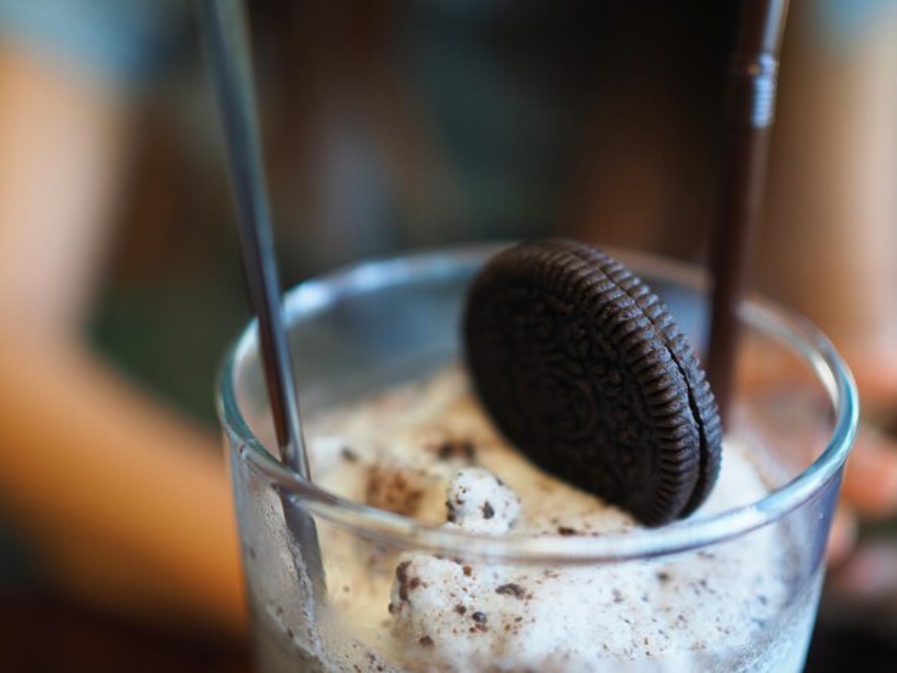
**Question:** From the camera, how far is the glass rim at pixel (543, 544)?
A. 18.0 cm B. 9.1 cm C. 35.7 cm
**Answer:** A

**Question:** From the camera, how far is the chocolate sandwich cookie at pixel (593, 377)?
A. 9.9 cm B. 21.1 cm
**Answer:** B

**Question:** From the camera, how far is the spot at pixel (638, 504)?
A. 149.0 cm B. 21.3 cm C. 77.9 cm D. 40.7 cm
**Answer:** B

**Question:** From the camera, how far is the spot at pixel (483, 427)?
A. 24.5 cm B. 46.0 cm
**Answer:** A

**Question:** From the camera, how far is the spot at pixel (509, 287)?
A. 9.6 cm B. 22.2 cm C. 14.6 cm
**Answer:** B

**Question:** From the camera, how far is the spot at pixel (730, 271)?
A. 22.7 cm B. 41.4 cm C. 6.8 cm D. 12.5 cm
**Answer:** A

